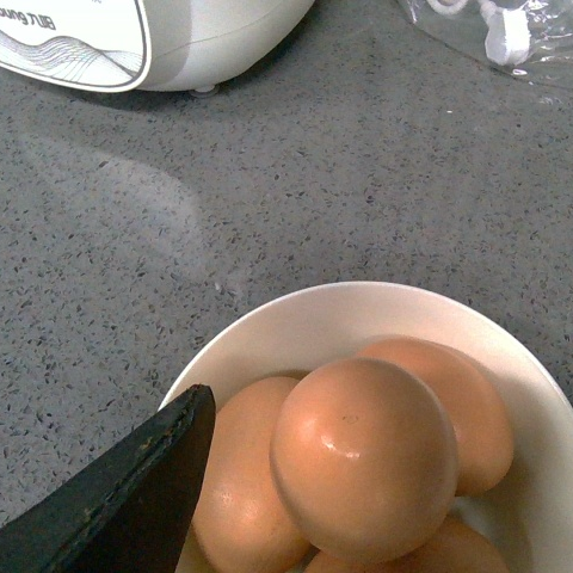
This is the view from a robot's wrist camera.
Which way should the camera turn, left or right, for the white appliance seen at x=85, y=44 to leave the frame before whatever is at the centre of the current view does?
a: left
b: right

b: right

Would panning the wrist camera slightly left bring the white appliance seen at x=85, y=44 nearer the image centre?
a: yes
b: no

a: yes

